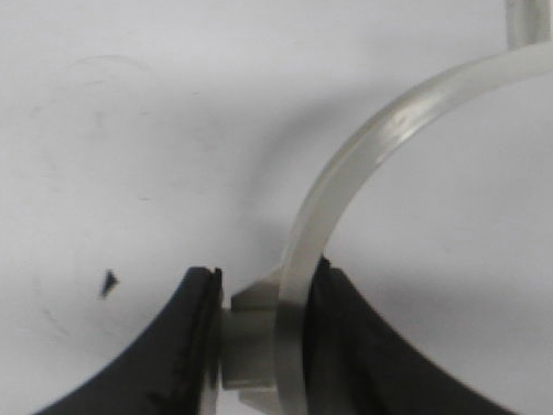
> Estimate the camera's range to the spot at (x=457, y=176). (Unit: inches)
7.6
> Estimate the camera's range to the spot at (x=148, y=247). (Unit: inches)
7.4
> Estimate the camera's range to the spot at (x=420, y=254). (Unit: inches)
7.7
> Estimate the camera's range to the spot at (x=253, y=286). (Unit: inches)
4.9
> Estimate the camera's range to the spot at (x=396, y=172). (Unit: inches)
7.5
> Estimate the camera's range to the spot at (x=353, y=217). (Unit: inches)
7.5
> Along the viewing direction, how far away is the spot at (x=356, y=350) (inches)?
3.4
